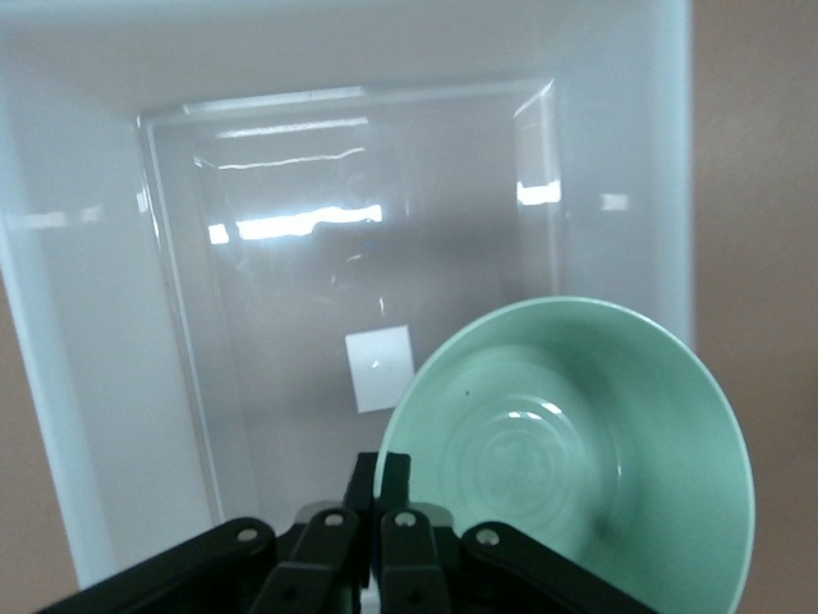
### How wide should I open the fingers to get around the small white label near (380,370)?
around 3.6 centimetres

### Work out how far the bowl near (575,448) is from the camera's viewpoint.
around 19.1 centimetres

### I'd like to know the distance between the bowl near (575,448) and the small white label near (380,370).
around 12.6 centimetres

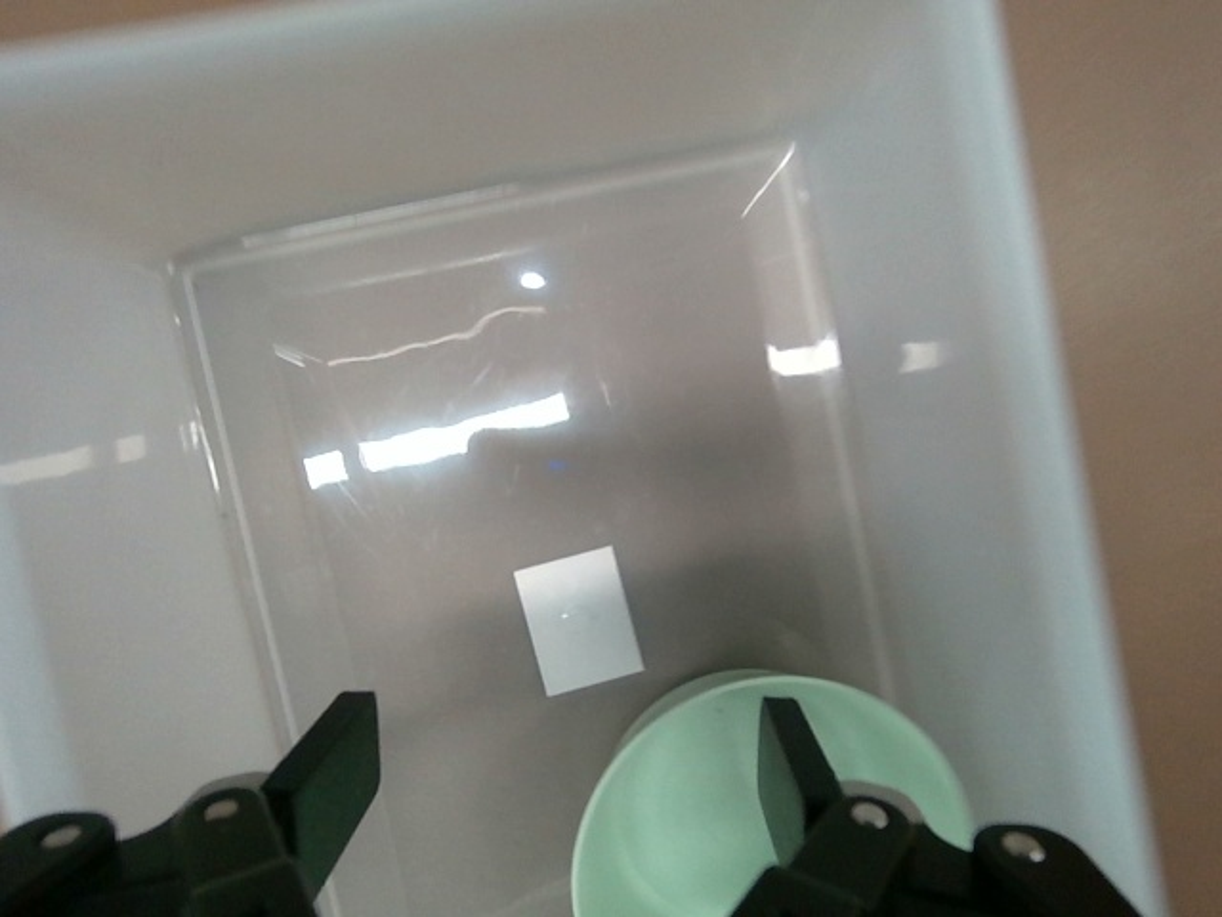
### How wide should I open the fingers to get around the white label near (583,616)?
around 3.6 centimetres

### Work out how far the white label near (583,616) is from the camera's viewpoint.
around 26.1 centimetres

